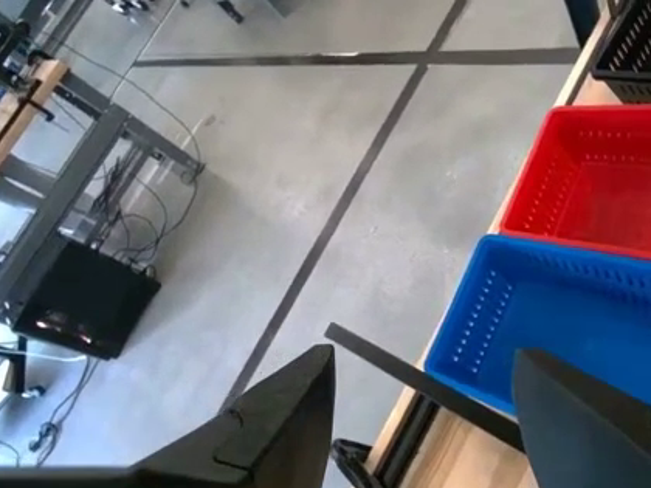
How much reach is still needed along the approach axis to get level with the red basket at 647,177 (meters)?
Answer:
0.300 meters
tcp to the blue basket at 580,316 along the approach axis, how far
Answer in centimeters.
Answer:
24.1 centimeters
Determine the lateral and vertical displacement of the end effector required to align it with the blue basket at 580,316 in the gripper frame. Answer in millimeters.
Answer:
right 130 millimeters, then down 93 millimeters
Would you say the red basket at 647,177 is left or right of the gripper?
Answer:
right
